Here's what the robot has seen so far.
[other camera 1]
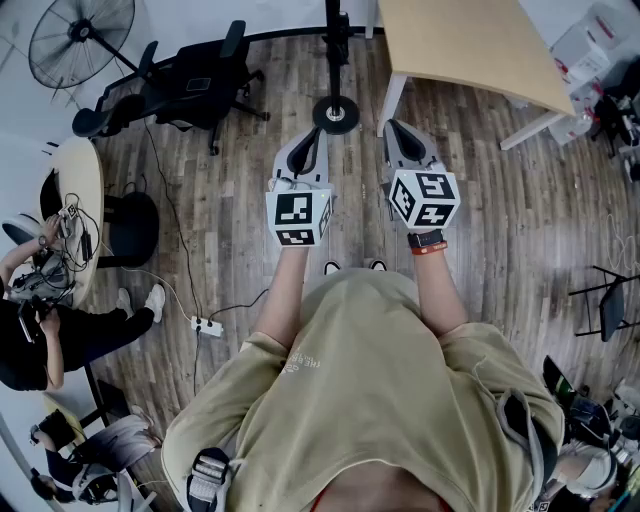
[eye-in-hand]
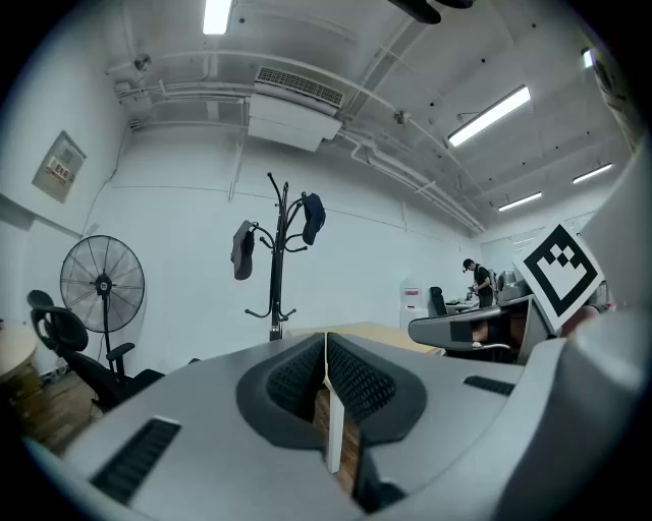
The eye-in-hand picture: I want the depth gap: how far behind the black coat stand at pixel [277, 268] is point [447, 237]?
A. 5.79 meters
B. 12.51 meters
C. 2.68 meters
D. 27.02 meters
C
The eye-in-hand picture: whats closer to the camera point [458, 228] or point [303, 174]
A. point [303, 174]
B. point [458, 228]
A
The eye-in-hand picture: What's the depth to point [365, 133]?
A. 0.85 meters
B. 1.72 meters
B
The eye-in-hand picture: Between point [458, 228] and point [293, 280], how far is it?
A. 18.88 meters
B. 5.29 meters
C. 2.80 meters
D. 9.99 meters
B
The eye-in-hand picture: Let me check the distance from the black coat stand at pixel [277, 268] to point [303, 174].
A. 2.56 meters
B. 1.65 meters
B
